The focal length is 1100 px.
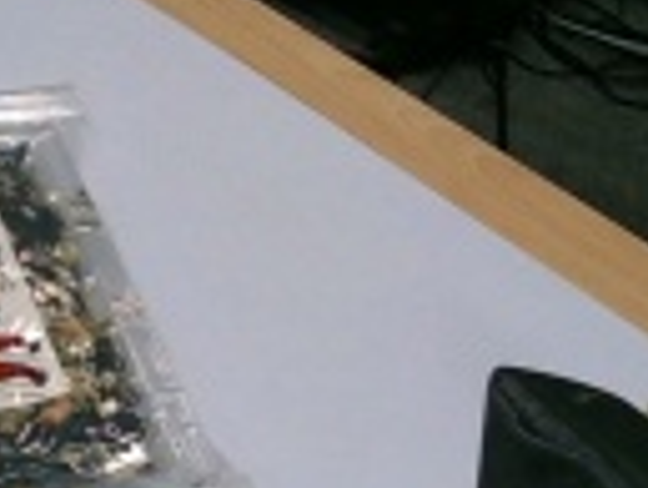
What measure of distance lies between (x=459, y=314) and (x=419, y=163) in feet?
0.36

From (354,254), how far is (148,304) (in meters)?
0.09

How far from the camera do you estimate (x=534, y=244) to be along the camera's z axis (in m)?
0.50

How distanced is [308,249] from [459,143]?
0.422 feet

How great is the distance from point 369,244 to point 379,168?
5.2 centimetres

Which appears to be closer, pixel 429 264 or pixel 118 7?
pixel 429 264

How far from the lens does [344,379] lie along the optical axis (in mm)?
402

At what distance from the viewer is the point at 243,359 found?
399mm

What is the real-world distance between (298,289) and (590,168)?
136.0 cm

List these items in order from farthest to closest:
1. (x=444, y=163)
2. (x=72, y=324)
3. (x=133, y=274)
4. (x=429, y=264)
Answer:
(x=444, y=163) → (x=429, y=264) → (x=133, y=274) → (x=72, y=324)

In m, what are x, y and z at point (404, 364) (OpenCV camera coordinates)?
(0.028, 0.045, 0.414)

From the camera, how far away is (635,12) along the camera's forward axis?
210.3 cm

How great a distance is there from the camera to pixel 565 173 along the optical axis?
1711mm

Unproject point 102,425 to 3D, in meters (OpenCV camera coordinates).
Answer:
(-0.072, 0.059, 0.347)

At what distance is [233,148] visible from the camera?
493mm

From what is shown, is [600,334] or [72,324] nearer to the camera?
[72,324]

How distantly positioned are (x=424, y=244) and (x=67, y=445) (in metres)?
0.19

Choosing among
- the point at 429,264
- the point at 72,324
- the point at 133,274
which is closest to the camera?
the point at 72,324

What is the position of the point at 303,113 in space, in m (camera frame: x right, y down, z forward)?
(-0.011, -0.059, 0.521)

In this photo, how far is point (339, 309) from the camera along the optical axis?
1.406 ft

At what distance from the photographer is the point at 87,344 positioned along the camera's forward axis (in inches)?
14.65

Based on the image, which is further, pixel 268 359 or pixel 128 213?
pixel 128 213

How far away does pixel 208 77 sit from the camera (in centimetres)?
53.0
